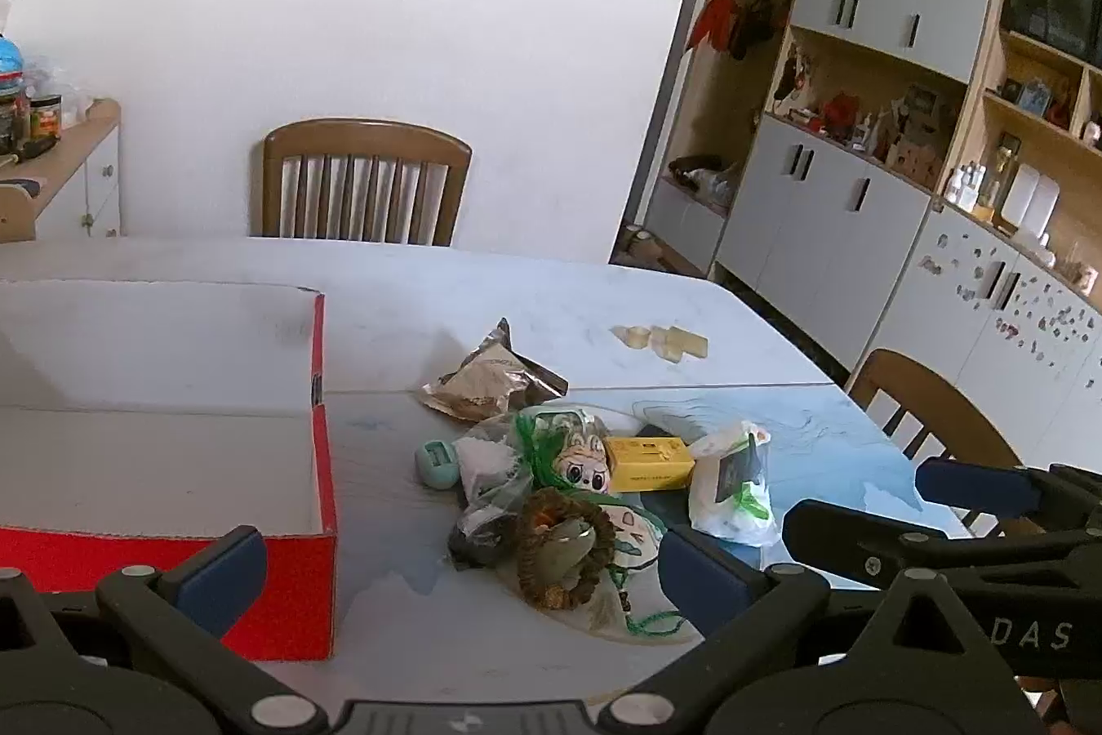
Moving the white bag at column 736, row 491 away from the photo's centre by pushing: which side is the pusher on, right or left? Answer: left
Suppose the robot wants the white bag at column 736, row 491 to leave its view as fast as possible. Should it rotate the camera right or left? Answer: left
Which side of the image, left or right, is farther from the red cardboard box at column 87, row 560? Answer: right
